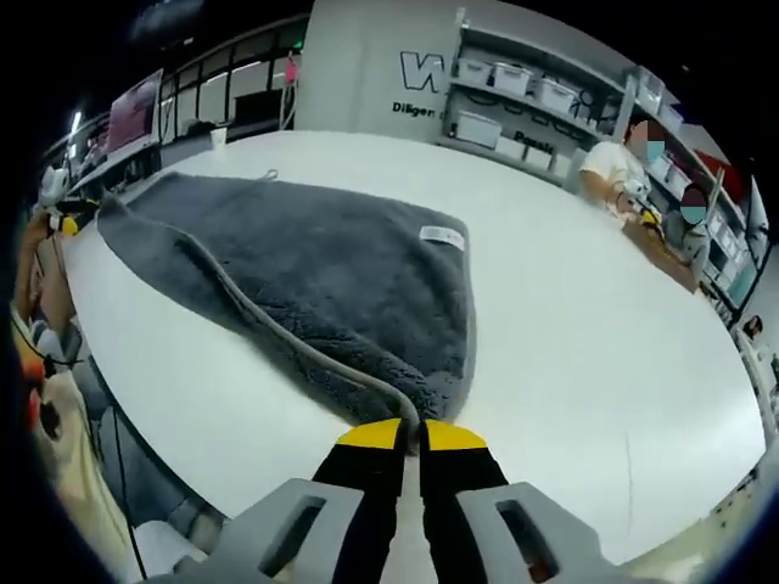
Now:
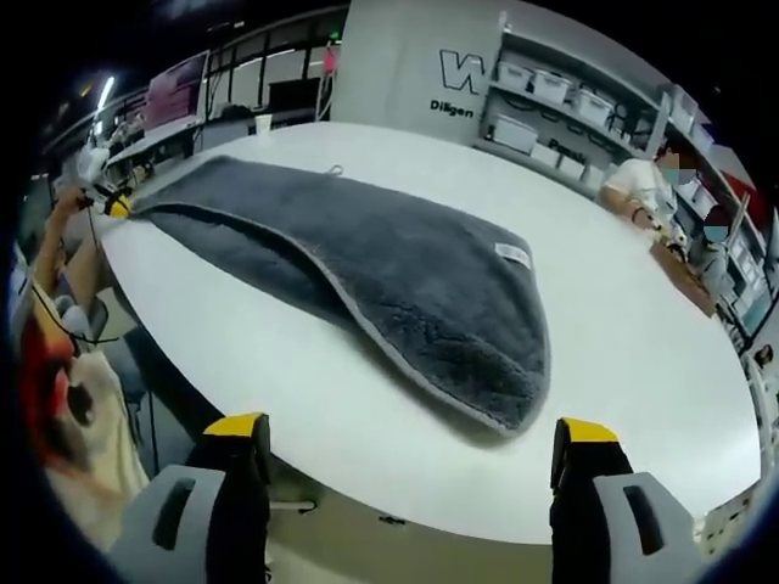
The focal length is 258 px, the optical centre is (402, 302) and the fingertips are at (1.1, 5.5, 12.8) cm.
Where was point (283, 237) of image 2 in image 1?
[195, 242]
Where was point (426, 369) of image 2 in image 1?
[299, 376]
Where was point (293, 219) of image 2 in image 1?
[214, 225]
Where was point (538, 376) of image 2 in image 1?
[450, 377]
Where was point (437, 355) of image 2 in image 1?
[304, 360]
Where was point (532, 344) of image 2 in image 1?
[449, 336]
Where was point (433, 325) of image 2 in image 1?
[302, 323]
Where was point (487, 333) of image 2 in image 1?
[386, 327]
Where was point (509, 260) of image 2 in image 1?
[434, 243]
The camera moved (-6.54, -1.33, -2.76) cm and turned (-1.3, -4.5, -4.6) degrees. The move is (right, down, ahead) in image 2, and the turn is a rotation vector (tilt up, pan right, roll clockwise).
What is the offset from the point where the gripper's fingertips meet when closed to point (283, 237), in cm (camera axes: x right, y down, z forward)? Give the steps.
In image 1: (195, 242)
Lens distortion: too large to triangulate
Estimated depth ≈ 23.2 cm
Right of the camera ≈ -11.9 cm
Down from the camera ≈ -6.5 cm
Offset = (right, down, depth) - fingertips = (-11.9, -6.5, 23.2) - (1.1, 5.5, 12.8) = (-13.0, -12.0, 10.4) cm
Between the fingers? no
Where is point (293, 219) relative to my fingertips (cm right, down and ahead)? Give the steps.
In image 1: (214, 225)
Lens distortion: too large to triangulate
Estimated depth ≈ 27.6 cm
Right of the camera ≈ -12.9 cm
Down from the camera ≈ -9.9 cm
Offset = (right, down, depth) - fingertips = (-12.9, -9.9, 27.6) - (1.1, 5.5, 12.8) = (-14.0, -15.4, 14.8) cm
Between the fingers? no
